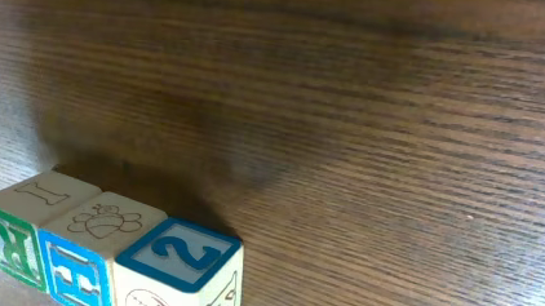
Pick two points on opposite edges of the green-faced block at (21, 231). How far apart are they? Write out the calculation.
True span ≈ 3.9 cm
Opposite edges: (1, 269), (53, 172)
Span in pixels = √((53 − 1)² + (269 − 172)²) = 110 px
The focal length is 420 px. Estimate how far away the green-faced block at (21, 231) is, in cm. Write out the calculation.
Depth = focal length × true span ÷ span in pixels = 420 × 3.9 ÷ 110 = 14.9 cm
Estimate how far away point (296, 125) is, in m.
0.110
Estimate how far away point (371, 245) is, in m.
0.112
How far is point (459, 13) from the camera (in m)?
0.084
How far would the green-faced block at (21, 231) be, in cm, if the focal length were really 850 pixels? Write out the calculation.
Depth = focal length × true span ÷ span in pixels = 850 × 3.9 ÷ 110 = 30.1 cm
